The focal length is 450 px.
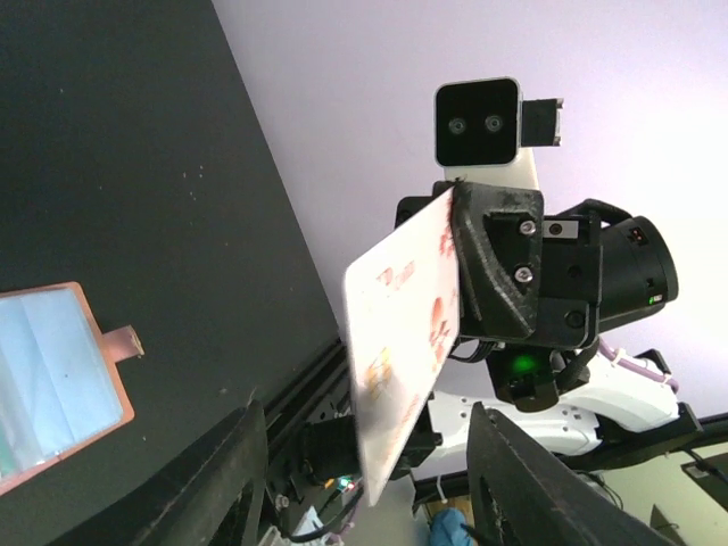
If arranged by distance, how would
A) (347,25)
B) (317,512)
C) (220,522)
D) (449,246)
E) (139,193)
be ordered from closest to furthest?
(220,522), (449,246), (139,193), (317,512), (347,25)

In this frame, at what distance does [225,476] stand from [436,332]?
81 mm

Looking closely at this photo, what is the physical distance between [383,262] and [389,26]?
2.415ft

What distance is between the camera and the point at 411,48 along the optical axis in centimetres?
71.3

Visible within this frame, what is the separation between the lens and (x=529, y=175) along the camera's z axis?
0.746 ft

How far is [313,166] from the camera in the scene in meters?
0.78

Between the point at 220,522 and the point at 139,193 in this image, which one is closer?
the point at 220,522

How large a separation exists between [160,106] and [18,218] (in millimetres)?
241

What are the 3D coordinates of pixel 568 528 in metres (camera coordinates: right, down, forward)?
(0.025, 0.030, 0.054)

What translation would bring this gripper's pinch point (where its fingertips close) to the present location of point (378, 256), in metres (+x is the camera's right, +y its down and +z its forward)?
(0.002, -0.037, 0.002)

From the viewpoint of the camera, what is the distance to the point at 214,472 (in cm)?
6.6

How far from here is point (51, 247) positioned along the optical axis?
302 mm

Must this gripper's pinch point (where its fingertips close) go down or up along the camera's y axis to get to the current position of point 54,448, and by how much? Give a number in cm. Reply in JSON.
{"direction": "down", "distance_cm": 6.6}

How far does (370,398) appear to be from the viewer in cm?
9.8

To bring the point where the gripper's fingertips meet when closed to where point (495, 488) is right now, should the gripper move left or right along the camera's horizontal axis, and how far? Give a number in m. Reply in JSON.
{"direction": "right", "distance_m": 0.018}

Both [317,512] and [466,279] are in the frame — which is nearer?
[466,279]

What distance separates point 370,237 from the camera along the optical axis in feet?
2.54

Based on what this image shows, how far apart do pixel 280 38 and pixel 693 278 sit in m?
0.76

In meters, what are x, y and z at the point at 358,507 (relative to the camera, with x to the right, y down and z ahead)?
(-0.008, 0.306, 0.590)

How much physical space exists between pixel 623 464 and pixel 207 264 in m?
0.50

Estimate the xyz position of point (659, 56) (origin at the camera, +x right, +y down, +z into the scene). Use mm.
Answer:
(402, -301, 604)

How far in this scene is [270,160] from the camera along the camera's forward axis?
0.70m

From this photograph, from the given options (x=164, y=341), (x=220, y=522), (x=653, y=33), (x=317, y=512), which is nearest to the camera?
(x=220, y=522)

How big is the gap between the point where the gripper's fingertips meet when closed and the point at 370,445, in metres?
0.006

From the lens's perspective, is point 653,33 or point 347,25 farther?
point 347,25

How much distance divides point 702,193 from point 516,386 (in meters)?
0.51

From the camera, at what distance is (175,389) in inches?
14.39
